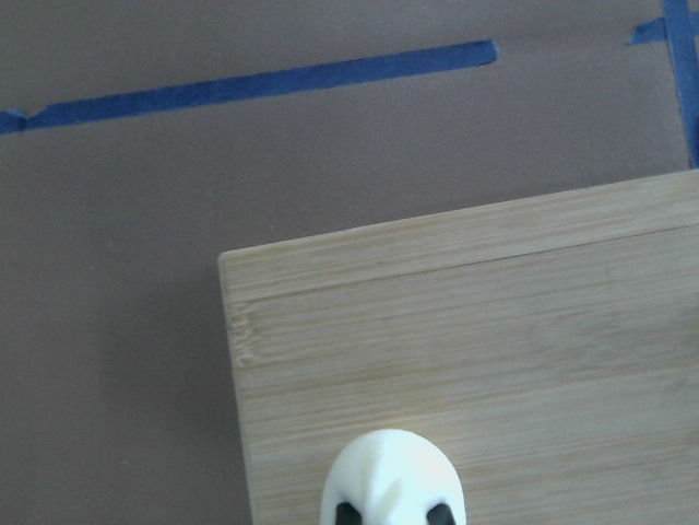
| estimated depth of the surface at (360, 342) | 7.0 inches |
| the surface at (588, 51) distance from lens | 7.9 inches |
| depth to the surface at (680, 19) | 7.9 inches |
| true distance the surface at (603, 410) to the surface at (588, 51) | 5.4 inches |
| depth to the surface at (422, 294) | 7.0 inches |
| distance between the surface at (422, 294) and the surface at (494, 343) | 1.2 inches |
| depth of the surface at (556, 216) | 7.0 inches |
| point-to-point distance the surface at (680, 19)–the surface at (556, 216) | 4.0 inches |
